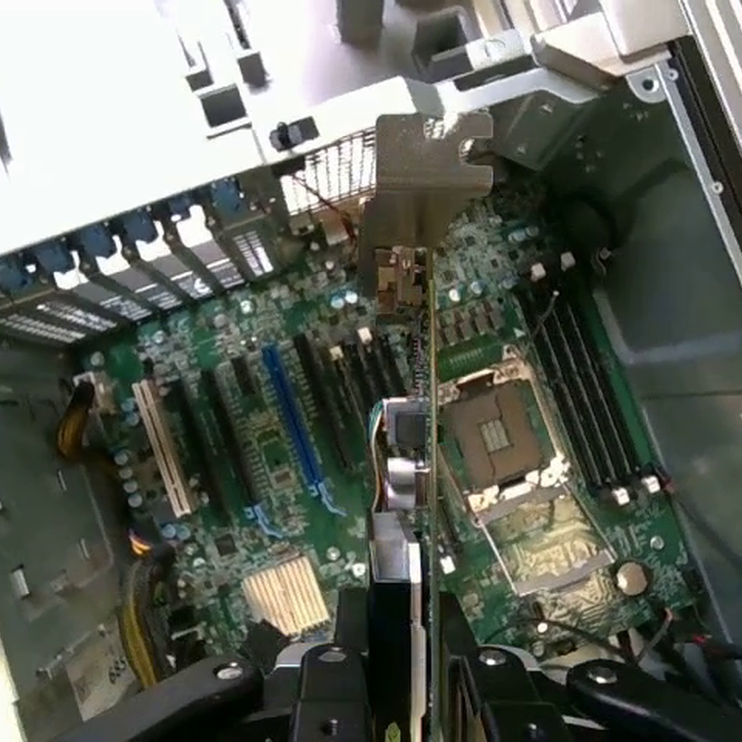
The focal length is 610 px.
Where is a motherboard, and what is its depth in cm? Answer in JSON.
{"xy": [235, 402], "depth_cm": 38.6}
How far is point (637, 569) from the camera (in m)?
0.378
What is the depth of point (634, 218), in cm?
31.2
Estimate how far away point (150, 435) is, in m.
0.372
